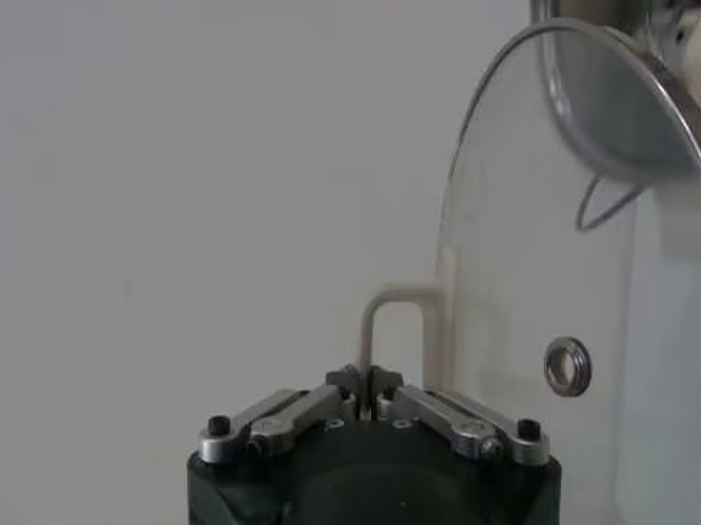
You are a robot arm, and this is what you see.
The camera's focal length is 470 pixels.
1. i need the depth for the point at (220,181)
Tell me briefly.
The depth is 53 cm.
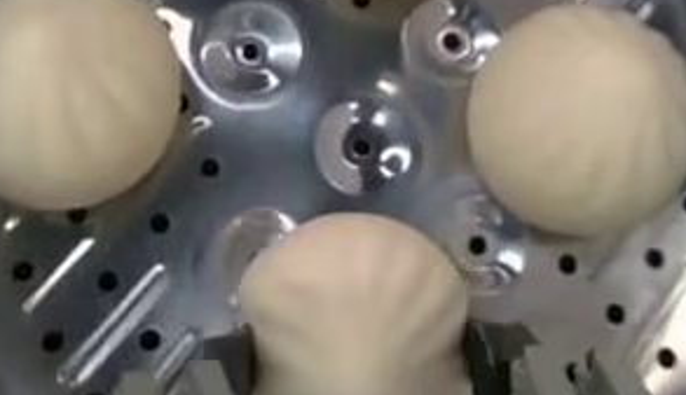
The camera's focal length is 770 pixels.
2. i need the depth for the point at (85,190)
Tell me briefly.
The depth is 23 cm.
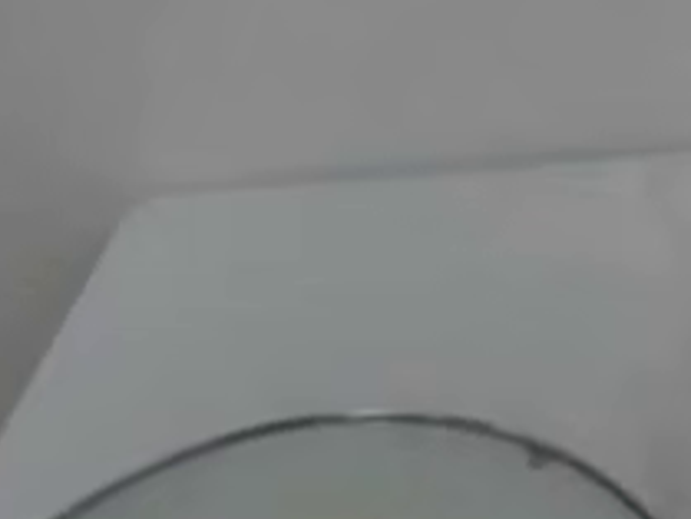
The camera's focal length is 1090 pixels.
3. i need the depth for the point at (626,226)
Tell me briefly.
The depth is 60 cm.
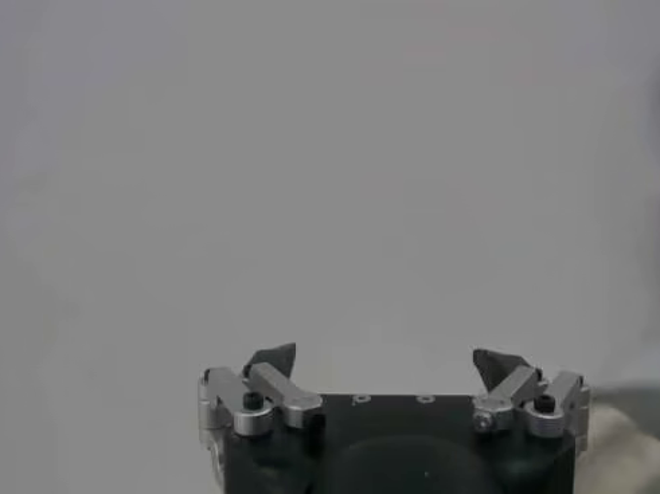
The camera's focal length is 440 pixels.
4. i need the depth for the point at (432,104)
Tell me briefly.
The depth is 60 cm.
